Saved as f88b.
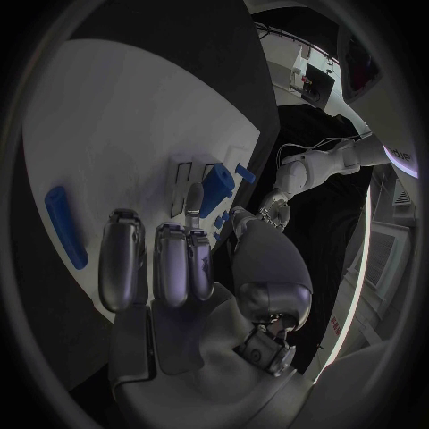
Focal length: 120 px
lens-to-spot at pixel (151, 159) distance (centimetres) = 8.7
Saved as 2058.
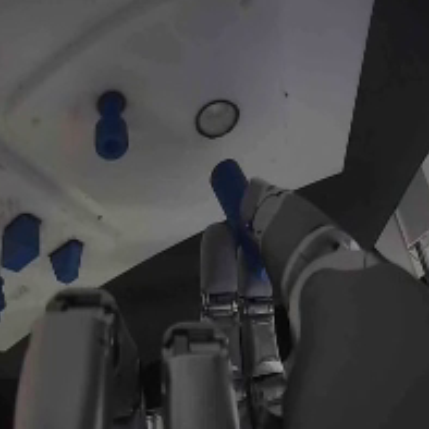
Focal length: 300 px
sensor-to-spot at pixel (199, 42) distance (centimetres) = 11.8
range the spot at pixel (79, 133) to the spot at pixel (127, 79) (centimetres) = 3.2
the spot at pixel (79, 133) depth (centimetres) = 13.6
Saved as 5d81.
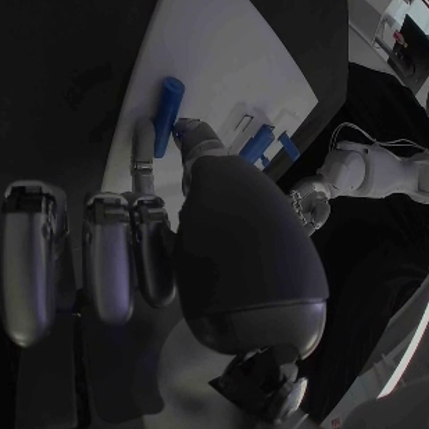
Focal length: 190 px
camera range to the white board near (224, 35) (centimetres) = 9.8
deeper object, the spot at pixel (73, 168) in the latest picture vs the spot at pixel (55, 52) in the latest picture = spot at pixel (73, 168) in the latest picture
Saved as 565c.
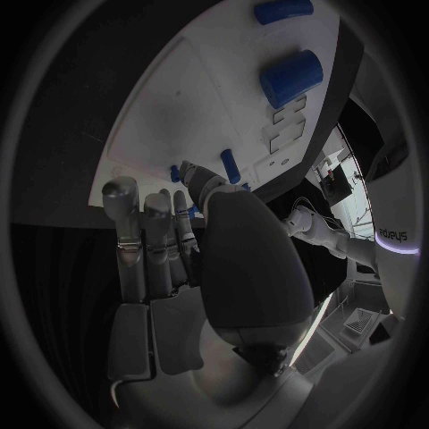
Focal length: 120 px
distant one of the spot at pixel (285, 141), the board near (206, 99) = spot at pixel (285, 141)
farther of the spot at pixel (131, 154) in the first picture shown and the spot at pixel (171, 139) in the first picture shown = spot at pixel (171, 139) in the first picture shown
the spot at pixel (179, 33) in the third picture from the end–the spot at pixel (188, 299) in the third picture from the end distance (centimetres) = 30.3
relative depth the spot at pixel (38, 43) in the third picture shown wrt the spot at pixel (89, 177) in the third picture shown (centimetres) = -8.6
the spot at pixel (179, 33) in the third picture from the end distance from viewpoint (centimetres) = 11.3
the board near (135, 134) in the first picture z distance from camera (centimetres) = 6.6
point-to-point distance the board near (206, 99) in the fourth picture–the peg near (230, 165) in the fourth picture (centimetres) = 7.6
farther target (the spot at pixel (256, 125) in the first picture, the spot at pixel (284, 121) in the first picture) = spot at pixel (284, 121) in the first picture
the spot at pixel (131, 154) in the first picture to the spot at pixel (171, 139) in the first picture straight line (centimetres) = 3.7
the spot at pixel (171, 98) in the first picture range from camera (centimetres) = 7.3
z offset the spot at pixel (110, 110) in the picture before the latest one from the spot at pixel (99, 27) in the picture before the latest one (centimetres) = 4.2
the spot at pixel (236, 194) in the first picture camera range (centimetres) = 39.2
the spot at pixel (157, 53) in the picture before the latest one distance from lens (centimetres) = 8.1
